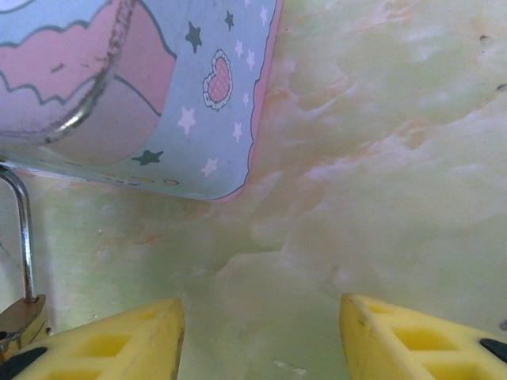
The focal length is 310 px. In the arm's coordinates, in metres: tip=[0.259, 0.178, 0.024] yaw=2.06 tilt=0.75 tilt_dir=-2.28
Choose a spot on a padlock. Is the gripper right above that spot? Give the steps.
Padlock: pixel (24, 321)
Where the gripper would land: (274, 306)
Error right in the image ≈ -0.088 m
Error up in the image ≈ -0.004 m
Image right, in the arm's axes = (cos(yaw), sin(yaw)) = (cos(2.06), sin(2.06)) = (-0.470, 0.883)
Image up, in the arm's axes = (-sin(yaw), cos(yaw)) = (-0.883, -0.470)
Move = error right × image right + error up × image up = -0.088 × (-0.470, 0.883) + (-0.004) × (-0.883, -0.470) = (0.045, -0.076) m
Goal = tip + move = (0.259, 0.178) + (0.045, -0.076) = (0.304, 0.102) m
Length of the move = √(0.045² + (-0.076)²) = 0.088 m
Lined up (within 0.02 m)? 0.088 ≥ 0.02, so no
